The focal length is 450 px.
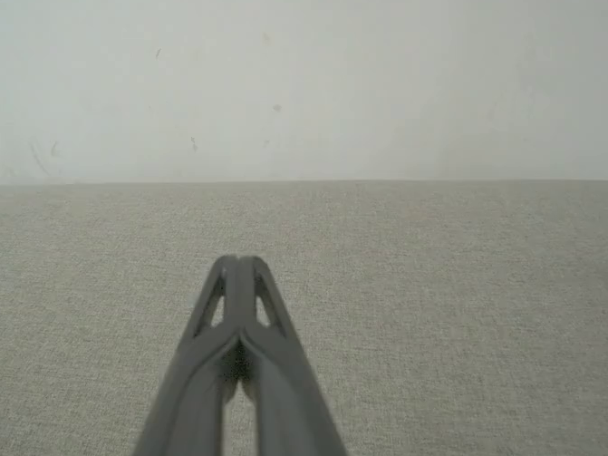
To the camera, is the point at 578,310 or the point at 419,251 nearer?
the point at 578,310

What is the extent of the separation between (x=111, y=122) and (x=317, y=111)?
0.970 ft

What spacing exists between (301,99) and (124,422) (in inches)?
18.05

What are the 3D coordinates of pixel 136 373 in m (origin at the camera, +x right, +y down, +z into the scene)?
(-0.095, 0.083, 0.247)

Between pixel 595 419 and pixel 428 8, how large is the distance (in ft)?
1.46

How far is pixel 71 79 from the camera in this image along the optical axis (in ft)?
1.91

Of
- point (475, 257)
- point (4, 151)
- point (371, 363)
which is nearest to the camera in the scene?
point (371, 363)

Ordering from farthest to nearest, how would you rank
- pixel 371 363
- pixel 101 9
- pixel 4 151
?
1. pixel 4 151
2. pixel 101 9
3. pixel 371 363

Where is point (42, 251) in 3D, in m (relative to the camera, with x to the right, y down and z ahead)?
(-0.219, 0.020, 0.351)

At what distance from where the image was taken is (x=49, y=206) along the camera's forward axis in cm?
43.4

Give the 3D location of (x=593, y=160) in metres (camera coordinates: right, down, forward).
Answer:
(0.365, -0.086, 0.613)

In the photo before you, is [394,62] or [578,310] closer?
[578,310]

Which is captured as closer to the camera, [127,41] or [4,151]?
[127,41]

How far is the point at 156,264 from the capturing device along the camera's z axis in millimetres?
335

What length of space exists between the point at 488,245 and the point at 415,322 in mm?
114

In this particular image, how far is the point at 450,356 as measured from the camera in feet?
0.87

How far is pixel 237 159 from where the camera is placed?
63.7cm

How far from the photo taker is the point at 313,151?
24.65 inches

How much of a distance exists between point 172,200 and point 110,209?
61 mm

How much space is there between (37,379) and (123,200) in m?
0.23

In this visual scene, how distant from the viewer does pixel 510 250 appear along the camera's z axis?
357 millimetres

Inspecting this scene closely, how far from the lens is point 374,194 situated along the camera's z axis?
443 millimetres

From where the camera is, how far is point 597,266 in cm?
34.3
